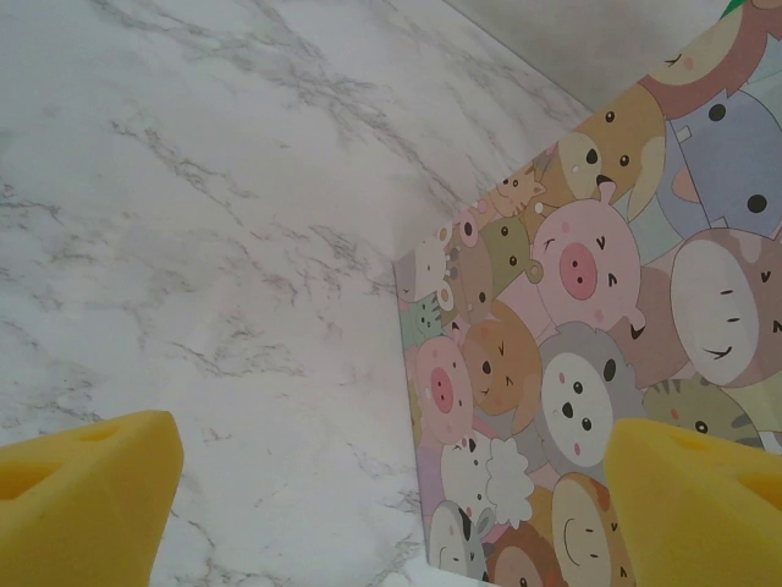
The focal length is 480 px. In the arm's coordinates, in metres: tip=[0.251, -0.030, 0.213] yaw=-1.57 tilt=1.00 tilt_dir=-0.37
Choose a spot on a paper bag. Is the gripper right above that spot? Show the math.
Paper bag: pixel (587, 343)
Going straight down, the gripper lands at: (211, 469)
Error right in the picture ≈ 0.130 m
Error up in the picture ≈ 0.054 m
Picture right, in the arm's axes = (cos(yaw), sin(yaw)) = (cos(-1.57), sin(-1.57)) = (0.001, -1.000)
Picture up, in the arm's axes = (-sin(yaw), cos(yaw)) = (1.000, 0.001)
Move = error right × picture right + error up × picture up = 0.130 × (0.001, -1.000) + 0.054 × (1.000, 0.001) = (0.054, -0.130) m
New position = tip + move = (0.251, -0.030) + (0.054, -0.130) = (0.305, -0.160) m
Distance to move = √(0.054² + (-0.130)²) = 0.141 m
Lined up (within 0.02 m)? 0.141 ≥ 0.02, so no
